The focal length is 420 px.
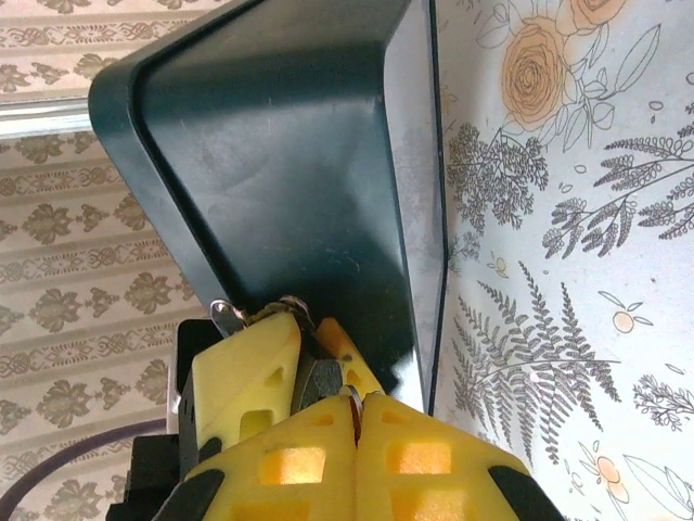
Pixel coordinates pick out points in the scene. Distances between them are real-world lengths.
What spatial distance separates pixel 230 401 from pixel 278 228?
0.156ft

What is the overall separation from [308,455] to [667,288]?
0.13m

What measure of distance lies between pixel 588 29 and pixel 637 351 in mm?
113

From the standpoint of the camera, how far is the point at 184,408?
5.42 inches

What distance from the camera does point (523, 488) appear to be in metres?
0.06

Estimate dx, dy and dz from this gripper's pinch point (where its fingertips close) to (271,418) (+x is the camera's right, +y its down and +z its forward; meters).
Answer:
(-0.023, 0.008, 0.023)

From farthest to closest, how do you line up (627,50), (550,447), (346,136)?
(550,447) → (627,50) → (346,136)

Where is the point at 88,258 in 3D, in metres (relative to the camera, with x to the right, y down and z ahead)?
(-0.421, -0.002, 0.674)

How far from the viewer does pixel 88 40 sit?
59.8 centimetres

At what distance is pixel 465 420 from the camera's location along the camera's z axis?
0.29 metres

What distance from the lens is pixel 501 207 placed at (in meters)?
0.21

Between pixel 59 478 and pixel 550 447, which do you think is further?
pixel 59 478

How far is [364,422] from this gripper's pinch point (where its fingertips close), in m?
0.02

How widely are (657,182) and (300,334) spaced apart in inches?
4.67

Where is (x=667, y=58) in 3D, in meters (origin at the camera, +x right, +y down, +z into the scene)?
(0.091, -0.058, 0.120)

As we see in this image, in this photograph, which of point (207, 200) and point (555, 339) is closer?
point (207, 200)

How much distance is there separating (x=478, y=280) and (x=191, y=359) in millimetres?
159

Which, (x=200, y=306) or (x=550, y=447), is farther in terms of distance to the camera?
(x=200, y=306)

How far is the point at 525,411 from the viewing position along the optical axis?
222 mm

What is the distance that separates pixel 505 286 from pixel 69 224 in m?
0.71

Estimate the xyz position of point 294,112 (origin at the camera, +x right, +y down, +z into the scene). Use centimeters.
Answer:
(-1.2, -3.2, 9.1)

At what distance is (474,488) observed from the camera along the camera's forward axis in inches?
2.30

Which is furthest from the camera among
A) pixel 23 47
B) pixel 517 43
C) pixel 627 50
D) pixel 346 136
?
pixel 23 47

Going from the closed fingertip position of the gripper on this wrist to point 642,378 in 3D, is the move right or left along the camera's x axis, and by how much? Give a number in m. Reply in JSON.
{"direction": "right", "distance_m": 0.102}

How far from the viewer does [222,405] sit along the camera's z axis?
11.2 cm

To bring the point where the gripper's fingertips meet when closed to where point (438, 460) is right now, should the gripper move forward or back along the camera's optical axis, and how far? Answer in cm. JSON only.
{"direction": "back", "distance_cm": 2.2}

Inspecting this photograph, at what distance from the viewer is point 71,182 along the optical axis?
27.34 inches
